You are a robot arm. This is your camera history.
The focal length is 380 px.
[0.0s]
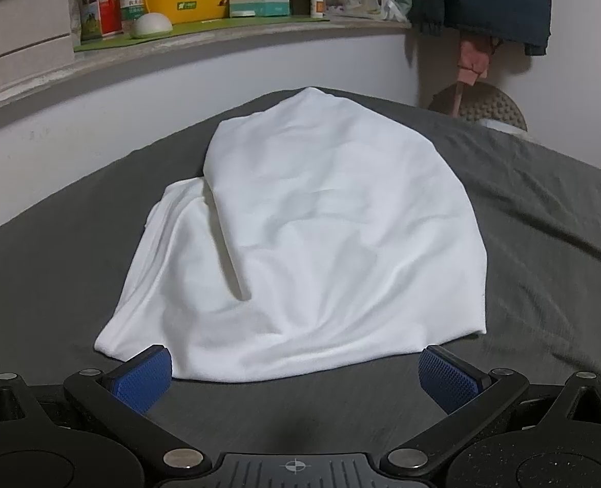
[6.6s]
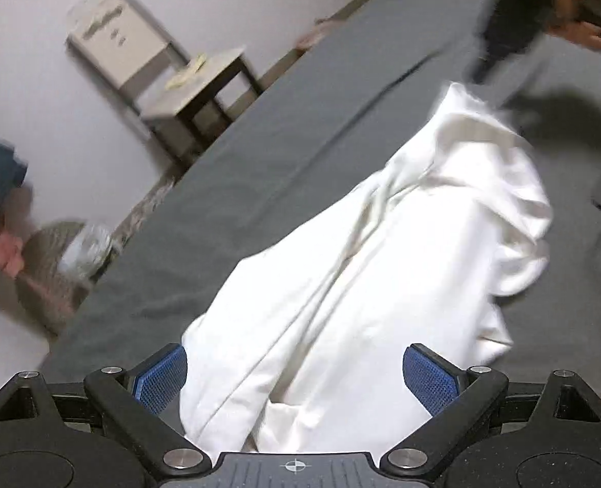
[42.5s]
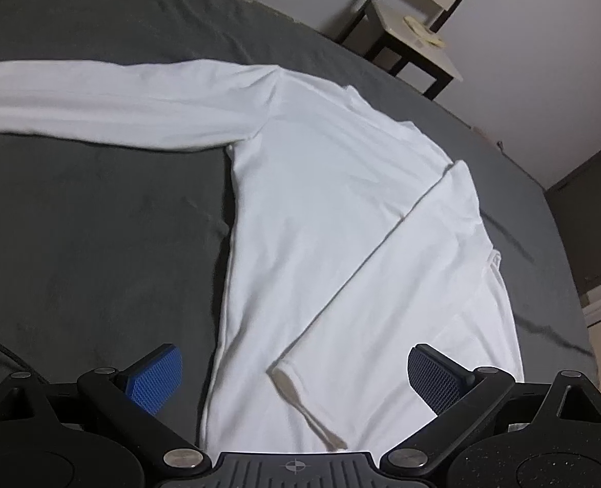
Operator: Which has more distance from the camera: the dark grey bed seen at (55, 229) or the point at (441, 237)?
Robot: the point at (441, 237)
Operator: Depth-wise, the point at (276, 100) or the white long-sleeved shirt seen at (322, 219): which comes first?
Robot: the white long-sleeved shirt seen at (322, 219)
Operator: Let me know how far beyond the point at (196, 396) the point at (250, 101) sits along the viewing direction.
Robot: about 0.201 m
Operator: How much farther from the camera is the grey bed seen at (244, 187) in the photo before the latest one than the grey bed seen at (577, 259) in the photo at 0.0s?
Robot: 0.202 m
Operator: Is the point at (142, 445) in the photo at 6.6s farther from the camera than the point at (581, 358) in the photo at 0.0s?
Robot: no
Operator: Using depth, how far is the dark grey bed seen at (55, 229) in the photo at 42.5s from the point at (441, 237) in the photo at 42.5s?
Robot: about 0.473 m
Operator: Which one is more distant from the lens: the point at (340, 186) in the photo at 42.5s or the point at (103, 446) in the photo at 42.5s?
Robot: the point at (340, 186) in the photo at 42.5s
